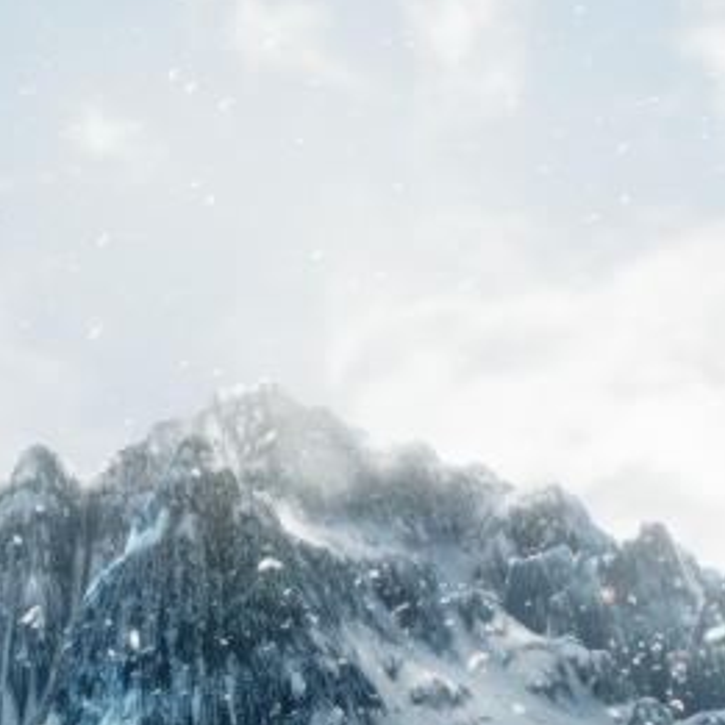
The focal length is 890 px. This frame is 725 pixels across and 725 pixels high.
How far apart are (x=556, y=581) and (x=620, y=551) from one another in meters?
3.11

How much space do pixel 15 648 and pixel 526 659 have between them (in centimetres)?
1911

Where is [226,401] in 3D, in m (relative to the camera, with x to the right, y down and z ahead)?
(-6.78, 2.25, 48.92)

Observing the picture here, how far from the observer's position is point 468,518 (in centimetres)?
4452

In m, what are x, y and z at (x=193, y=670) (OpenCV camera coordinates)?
(-4.50, 8.80, 26.72)

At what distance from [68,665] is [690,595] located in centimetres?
2300

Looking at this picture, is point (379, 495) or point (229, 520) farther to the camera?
point (379, 495)

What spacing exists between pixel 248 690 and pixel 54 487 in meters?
22.3

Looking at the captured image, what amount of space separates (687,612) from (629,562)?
3.04 meters

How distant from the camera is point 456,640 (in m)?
33.8

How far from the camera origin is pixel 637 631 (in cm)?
3434

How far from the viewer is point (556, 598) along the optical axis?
1384 inches

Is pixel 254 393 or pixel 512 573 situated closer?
pixel 512 573

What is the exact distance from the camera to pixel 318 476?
45539mm

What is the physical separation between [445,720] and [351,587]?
7.03 m

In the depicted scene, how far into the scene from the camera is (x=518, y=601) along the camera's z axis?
37.3 metres

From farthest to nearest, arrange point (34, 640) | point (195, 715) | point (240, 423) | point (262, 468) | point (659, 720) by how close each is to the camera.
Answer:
point (240, 423), point (262, 468), point (34, 640), point (659, 720), point (195, 715)

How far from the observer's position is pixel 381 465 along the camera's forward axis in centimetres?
4801

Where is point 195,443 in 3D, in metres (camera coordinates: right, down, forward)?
(-5.80, 3.08, 34.13)

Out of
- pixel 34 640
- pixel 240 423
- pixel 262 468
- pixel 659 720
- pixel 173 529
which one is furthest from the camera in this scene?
pixel 240 423

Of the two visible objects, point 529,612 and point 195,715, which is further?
point 529,612

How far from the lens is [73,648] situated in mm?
28611

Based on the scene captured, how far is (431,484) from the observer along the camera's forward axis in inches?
1820
